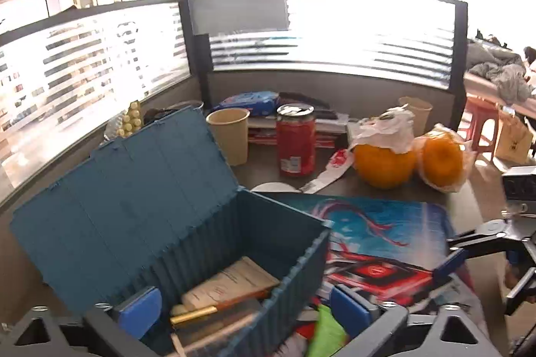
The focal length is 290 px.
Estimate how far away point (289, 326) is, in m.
0.274
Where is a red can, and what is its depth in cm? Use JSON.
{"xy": [295, 141], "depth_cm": 43.7}
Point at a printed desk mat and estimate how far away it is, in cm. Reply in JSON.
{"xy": [392, 238], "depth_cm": 35.8}
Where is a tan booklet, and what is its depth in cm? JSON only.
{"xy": [234, 280], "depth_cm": 29.8}
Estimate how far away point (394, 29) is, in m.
0.452
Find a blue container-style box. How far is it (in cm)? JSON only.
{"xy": [276, 230], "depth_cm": 30.4}
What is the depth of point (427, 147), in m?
0.390
